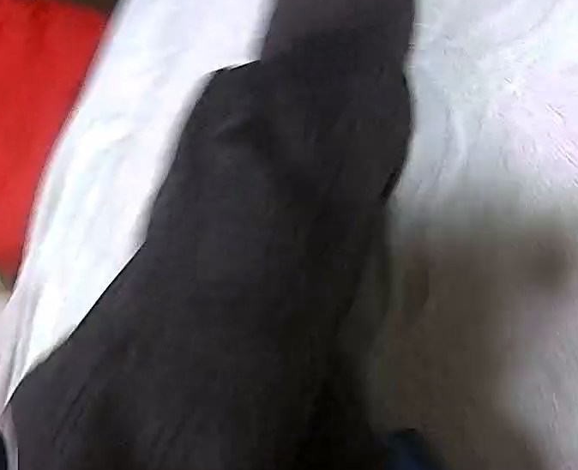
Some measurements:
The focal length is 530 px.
Camera distance of the point at (145,123)? Use cm.
=> 35.9
How far would I have to move to get from the point at (84,125) to the point at (437,141) in a straight line? Use cm.
=> 39.6
Distance from the point at (145,123) to the point at (31,28)? Use cm.
=> 33.9
Does the point at (437,141) fall at a range of less than 9cm from the camera? (yes/no)
=> no
For this image, determine the depth of the point at (510,144). Use cm.
=> 14.8
Give an estimate of the distance between the point at (510,144) and the point at (478,213). Use cm.
=> 2.3
